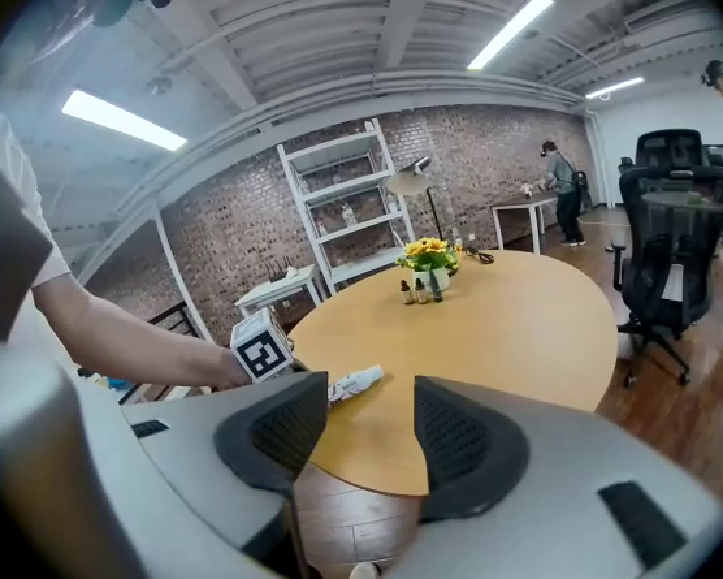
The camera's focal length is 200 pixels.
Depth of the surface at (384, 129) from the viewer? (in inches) 82.8 inches
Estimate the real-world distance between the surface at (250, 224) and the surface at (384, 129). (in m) 2.165 metres
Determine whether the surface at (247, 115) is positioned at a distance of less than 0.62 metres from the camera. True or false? False
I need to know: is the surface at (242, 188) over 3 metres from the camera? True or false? False
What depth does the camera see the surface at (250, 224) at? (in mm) 2338 millimetres
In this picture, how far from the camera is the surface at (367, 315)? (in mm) 659 millimetres
